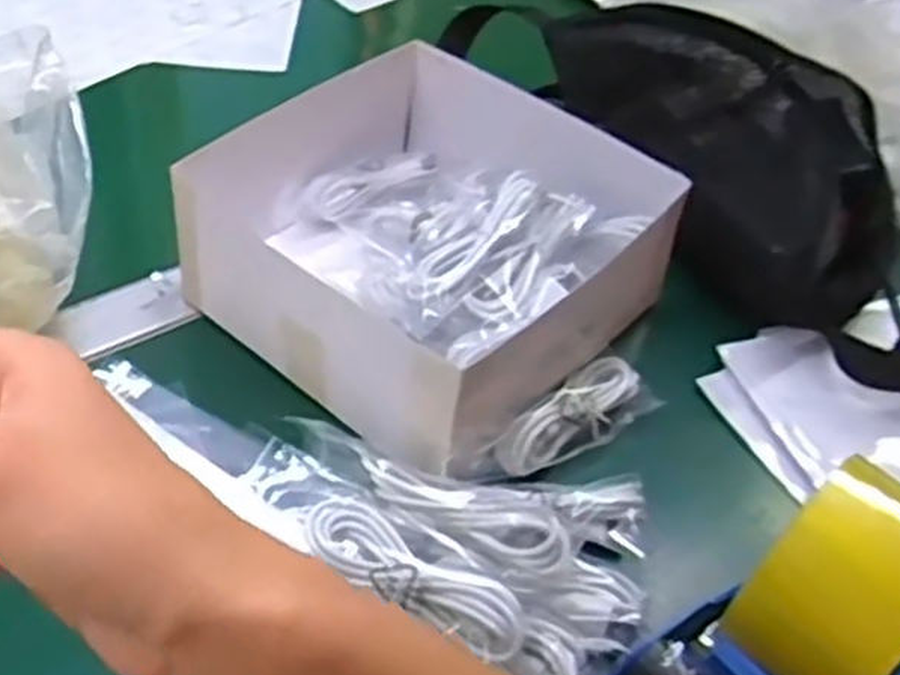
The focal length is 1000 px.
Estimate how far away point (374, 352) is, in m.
0.52
